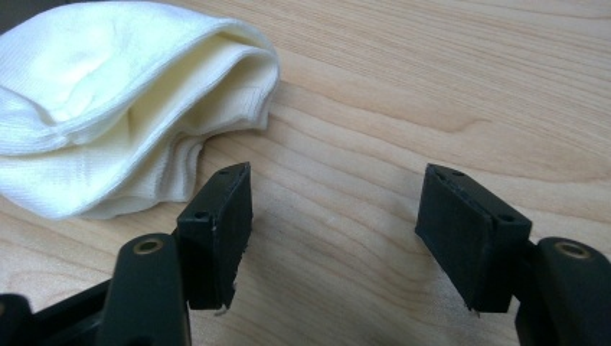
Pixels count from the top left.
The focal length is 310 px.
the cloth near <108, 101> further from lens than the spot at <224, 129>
No.
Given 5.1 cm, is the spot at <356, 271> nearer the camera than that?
No.
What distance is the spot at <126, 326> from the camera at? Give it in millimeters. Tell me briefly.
The spot at <126, 326> lies at roughly 47 mm from the camera.
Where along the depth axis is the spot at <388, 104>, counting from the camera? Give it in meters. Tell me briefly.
In this image, the depth of the spot at <388, 104> is roughly 0.134 m.
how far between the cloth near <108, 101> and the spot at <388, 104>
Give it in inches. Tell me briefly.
A string stretched from the cloth near <108, 101> to the spot at <388, 104> would measure 4.0 in.
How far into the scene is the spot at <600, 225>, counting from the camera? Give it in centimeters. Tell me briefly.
The spot at <600, 225> lies at roughly 10.9 cm from the camera.
